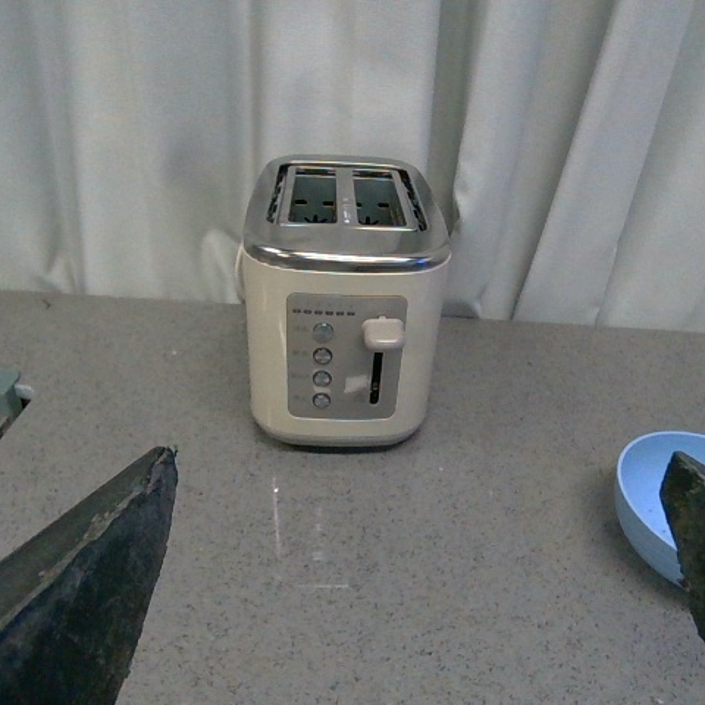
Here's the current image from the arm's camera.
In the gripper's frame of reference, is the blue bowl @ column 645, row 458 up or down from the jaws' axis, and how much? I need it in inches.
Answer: Go 9 inches down.
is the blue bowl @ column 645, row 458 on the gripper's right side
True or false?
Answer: True.
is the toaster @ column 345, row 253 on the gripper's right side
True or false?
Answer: False.
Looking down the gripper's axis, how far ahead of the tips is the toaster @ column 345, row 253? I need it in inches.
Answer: The toaster @ column 345, row 253: 12 inches.
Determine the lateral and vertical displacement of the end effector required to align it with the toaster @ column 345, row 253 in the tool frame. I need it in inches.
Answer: It's 1 inch left and 3 inches down in the gripper's frame.
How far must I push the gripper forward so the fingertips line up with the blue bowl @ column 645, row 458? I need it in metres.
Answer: About 0.27 metres, forward only.
